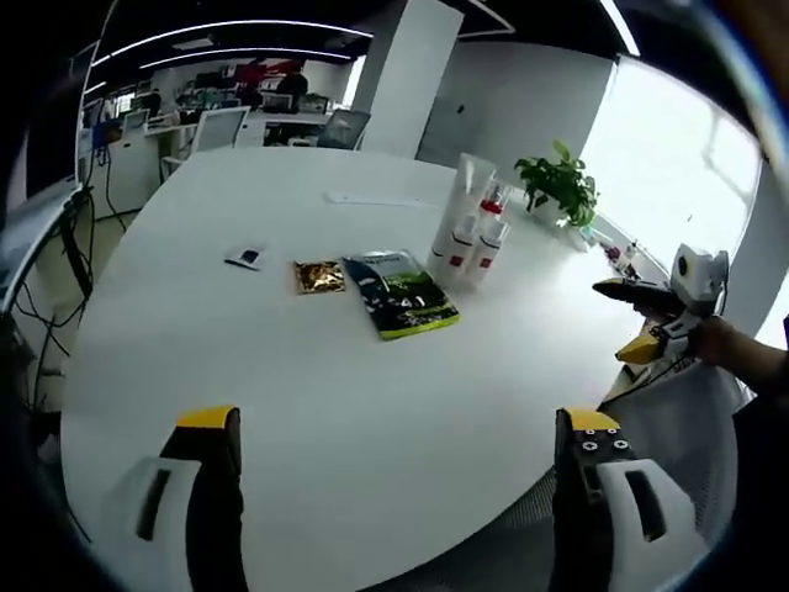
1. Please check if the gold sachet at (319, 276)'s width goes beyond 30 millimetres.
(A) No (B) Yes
(B)
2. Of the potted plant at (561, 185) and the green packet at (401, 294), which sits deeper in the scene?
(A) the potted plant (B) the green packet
(A)
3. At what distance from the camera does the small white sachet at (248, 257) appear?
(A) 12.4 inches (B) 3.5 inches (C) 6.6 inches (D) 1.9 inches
(A)
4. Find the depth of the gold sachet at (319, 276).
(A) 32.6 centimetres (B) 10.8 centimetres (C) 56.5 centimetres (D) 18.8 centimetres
(A)
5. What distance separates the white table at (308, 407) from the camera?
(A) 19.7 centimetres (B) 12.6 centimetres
(A)
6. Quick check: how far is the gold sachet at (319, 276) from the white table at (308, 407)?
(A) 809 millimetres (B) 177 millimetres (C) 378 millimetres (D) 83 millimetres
(B)
